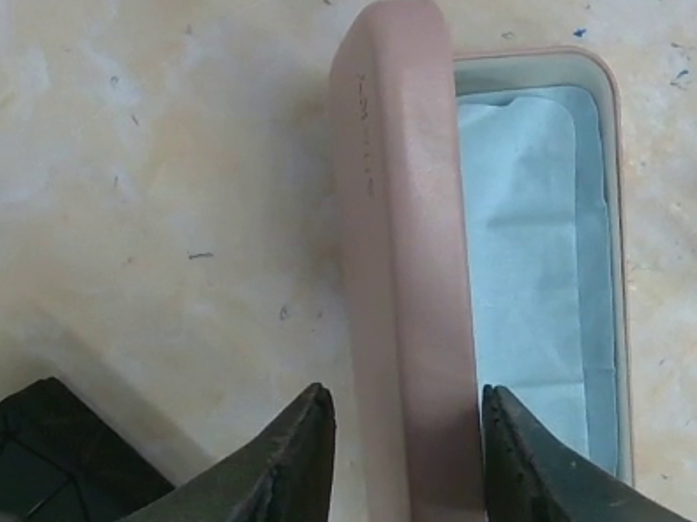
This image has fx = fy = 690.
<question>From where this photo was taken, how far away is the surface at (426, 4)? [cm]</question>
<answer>~13.0cm</answer>
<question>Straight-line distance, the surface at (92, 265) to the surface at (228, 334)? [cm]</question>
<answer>~4.5cm</answer>
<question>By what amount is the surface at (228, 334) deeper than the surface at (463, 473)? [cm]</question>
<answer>~8.4cm</answer>
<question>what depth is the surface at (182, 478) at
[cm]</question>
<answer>~21.8cm</answer>
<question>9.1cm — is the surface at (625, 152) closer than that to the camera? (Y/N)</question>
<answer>N</answer>
